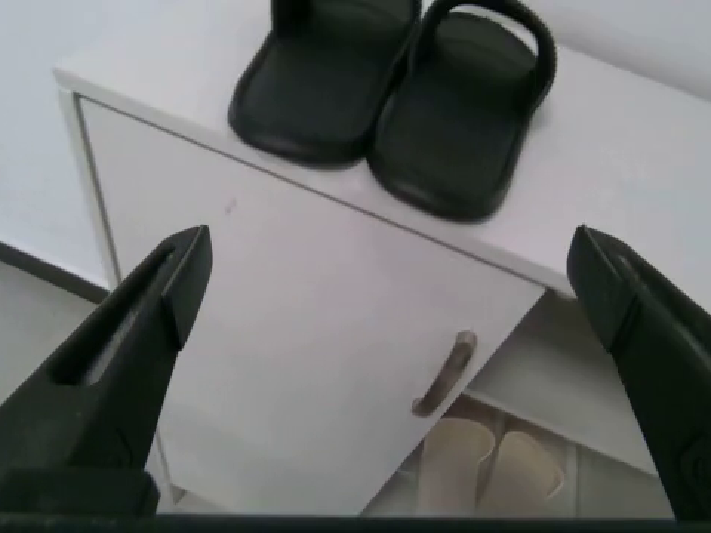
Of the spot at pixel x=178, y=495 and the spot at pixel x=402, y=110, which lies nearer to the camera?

The spot at pixel x=402, y=110 is closest.

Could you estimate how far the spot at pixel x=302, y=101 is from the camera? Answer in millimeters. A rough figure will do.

280 mm from the camera.

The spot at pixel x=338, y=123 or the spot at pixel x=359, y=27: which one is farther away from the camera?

the spot at pixel x=359, y=27

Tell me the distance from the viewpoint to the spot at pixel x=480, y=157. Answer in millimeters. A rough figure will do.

Looks like 277 mm.

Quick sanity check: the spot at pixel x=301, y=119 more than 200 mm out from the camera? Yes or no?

yes

